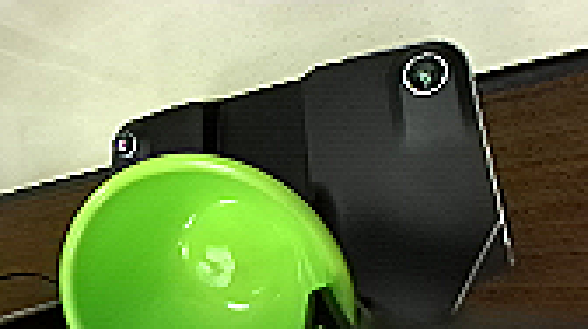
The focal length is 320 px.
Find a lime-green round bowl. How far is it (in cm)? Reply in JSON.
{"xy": [201, 250], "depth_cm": 16.9}
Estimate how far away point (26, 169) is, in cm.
111.6
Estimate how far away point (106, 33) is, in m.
1.02
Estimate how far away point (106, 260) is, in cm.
15.3
